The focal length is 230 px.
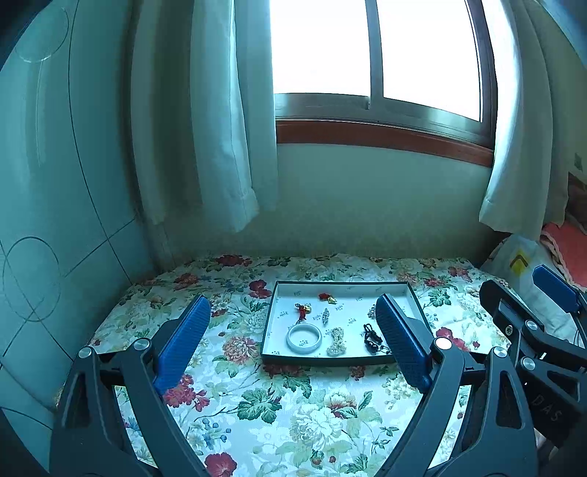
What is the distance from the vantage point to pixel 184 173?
604 millimetres

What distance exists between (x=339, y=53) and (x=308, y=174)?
1.546 feet

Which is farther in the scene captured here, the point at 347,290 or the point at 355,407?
the point at 347,290

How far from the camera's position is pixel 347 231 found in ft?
2.39

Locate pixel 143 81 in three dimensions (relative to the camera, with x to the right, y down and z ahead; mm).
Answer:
(-397, -414, 394)

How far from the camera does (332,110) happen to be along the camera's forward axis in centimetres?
66.7

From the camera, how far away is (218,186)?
1.548 ft

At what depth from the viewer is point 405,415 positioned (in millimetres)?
242

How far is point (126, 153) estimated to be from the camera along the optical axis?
0.56 meters

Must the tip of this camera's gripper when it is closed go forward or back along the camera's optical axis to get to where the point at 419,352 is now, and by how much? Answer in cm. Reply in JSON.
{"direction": "back", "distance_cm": 6.2}

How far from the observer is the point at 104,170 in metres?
0.47

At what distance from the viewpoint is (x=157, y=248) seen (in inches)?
30.18

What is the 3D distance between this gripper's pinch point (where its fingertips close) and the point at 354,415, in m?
0.29

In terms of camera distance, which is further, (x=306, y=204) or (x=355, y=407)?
(x=306, y=204)

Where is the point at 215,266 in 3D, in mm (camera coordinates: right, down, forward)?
(-241, 92, 670)

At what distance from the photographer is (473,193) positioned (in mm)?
632

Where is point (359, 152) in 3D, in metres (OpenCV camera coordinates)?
(0.196, -0.249, 0.618)

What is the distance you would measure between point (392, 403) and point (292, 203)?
59.1cm

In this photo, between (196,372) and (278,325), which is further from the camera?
(278,325)

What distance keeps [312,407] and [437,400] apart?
0.32m

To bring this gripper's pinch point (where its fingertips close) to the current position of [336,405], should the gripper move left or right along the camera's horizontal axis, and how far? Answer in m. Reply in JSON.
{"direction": "right", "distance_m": 0.070}

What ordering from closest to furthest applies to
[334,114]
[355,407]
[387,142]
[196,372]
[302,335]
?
[355,407] → [196,372] → [302,335] → [387,142] → [334,114]

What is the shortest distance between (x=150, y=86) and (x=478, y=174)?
1.09 m

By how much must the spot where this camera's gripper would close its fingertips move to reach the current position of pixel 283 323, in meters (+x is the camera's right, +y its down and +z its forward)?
(-0.021, 0.146, 0.319)

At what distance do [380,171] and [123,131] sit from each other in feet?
2.75

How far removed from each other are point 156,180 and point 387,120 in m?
0.75

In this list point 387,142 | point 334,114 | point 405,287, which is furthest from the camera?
point 334,114
